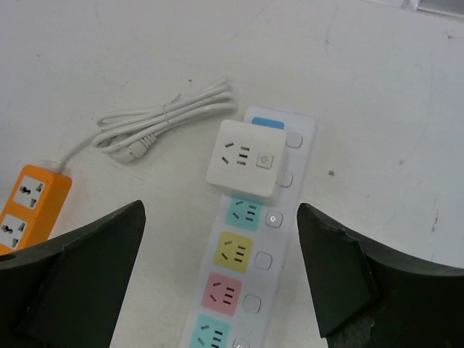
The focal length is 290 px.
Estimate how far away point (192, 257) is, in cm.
32.0
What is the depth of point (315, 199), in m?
0.309
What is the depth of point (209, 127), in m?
0.346
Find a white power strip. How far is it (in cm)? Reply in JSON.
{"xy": [230, 309], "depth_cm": 27.4}
